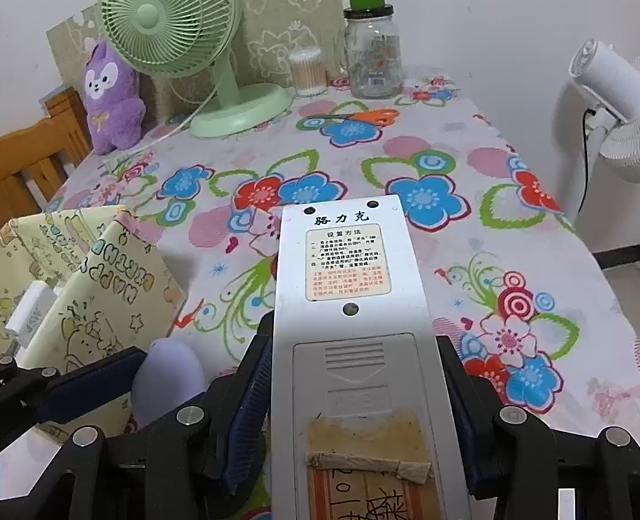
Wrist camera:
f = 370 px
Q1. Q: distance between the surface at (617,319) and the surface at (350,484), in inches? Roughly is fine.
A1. 9 in

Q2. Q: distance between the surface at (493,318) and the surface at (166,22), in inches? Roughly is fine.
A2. 18 in

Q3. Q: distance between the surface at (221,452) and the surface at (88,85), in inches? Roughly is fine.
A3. 28 in

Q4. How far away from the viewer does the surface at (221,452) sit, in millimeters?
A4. It's roughly 72 mm from the lens.

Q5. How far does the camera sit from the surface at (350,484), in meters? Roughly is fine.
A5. Close to 0.07 m.

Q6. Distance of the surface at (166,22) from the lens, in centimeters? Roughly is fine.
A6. 35 cm, roughly.

